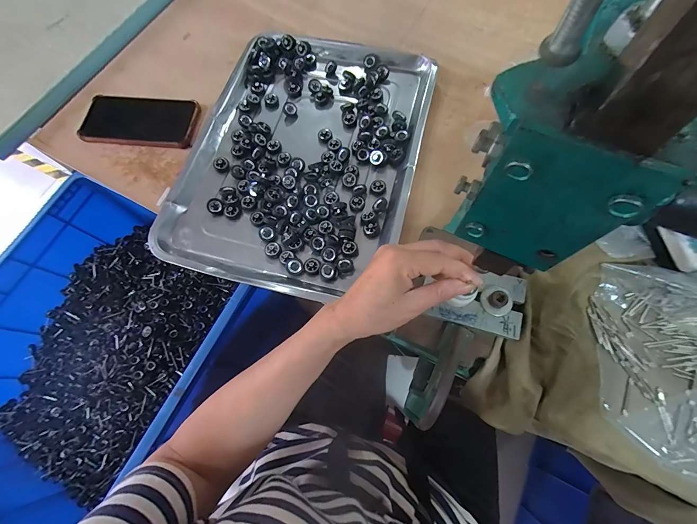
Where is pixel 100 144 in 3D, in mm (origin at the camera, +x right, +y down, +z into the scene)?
(-355, -168, 461)

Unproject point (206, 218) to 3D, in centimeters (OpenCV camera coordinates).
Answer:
(-17.8, -5.5, 40.3)

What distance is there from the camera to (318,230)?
1.274 feet

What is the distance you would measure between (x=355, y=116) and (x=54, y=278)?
0.76 m

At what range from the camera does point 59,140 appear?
1.556ft

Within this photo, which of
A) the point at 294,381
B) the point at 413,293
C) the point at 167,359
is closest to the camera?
the point at 413,293

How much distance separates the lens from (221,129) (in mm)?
437

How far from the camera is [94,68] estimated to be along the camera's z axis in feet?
1.69

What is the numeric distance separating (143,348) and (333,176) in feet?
1.62

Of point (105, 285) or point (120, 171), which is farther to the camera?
point (105, 285)

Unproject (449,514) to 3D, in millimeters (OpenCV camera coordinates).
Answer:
(112, 279, 356)

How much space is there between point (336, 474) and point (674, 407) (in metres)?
0.34

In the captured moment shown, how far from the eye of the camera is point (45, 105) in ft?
1.59

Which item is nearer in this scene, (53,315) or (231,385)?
(231,385)

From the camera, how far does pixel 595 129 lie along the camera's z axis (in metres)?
0.10

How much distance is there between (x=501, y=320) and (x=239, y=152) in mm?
376

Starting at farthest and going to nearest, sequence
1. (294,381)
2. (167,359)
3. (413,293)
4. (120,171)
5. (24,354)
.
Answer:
(24,354)
(167,359)
(120,171)
(294,381)
(413,293)

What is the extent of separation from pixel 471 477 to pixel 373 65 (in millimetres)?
600

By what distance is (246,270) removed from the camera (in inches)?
14.77

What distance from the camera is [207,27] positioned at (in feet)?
1.76

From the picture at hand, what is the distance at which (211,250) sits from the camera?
39.1 centimetres

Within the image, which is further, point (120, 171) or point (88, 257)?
point (88, 257)

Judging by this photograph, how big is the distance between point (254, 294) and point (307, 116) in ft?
1.13
